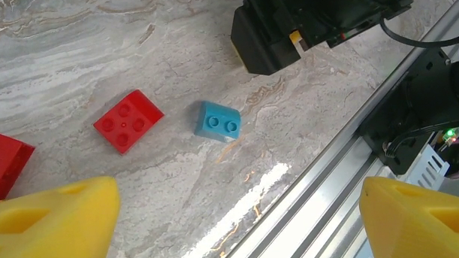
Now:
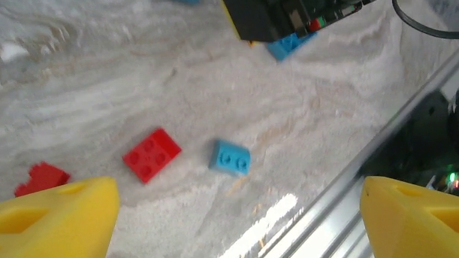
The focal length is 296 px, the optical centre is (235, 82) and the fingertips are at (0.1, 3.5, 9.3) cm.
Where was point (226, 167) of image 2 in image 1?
[214, 131]
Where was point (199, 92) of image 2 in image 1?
[180, 51]
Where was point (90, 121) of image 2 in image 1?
[54, 86]
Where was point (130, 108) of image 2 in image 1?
[101, 71]
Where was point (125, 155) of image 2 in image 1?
[98, 122]
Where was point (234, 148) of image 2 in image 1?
[223, 111]
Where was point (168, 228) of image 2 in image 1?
[152, 201]
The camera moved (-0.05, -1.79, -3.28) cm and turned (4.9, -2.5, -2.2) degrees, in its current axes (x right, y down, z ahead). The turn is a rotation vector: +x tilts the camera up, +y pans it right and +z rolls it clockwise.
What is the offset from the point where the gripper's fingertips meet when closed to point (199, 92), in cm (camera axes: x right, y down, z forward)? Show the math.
Match in image 1: (180, 51)
Lens distortion: small
Without the rotation = (180, 51) rotated by (-4.9, 2.5, 2.2) degrees = (194, 75)
Disparity in y = 75 − 92 = -17 px
Pixels from centre = 75 − 82 = -7 px
Depth = (focal length × move down − pixels from centre × move ahead) / disparity = (296 × (-1.79) − (-7) × (-3.28)) / (-17) = (-529.84 − 22.96) / (-17) = -552.8 / (-17) = 32.5 cm
Right of the camera = (x − centre x) × depth / focal length = (199 − 235) × 32.5 / 296 = -4.0 cm
Down from the camera = (y − centre y) × depth / focal length = (92 − 82) × 32.5 / 296 = 1.1 cm
From the fingertips = (right, down, depth) − fingertips = (-4.0, 1.1, 32.5) − (0.1, 3.5, 9.3) = (-4.1, -2.4, 23.2) cm
Would the fingertips close on that exact spot? no
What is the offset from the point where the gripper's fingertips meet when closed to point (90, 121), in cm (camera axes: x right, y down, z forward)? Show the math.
Match in image 1: (54, 86)
Lens distortion: small
Without the rotation = (54, 86) rotated by (-4.9, 2.5, 2.2) degrees = (70, 104)
Disparity in x = 70 − 90 = -20 px
Pixels from centre = 70 − 235 = -165 px
Depth = (focal length × move right − pixels from centre × move ahead) / disparity = (296 × (-0.05) − (-165) × (-3.28)) / (-20) = (-14.8 − 541.2) / (-20) = -556 / (-20) = 27.8 cm
Right of the camera = (x − centre x) × depth / focal length = (90 − 235) × 27.8 / 296 = -13.6 cm
Down from the camera = (y − centre y) × depth / focal length = (121 − 82) × 27.8 / 296 = 3.7 cm
From the fingertips = (right, down, depth) − fingertips = (-13.6, 3.7, 27.8) − (0.1, 3.5, 9.3) = (-13.7, 0.2, 18.5) cm
Would the fingertips close on that exact spot? no
